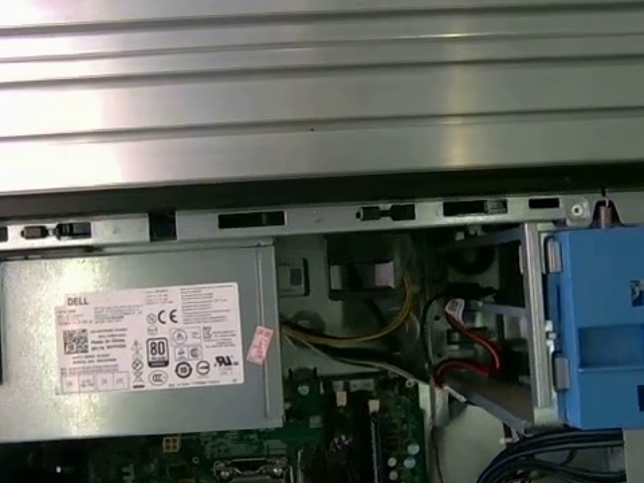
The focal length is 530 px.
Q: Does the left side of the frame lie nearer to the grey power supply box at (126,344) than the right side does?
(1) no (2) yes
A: 2
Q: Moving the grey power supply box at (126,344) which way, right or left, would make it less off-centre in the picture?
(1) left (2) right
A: 2
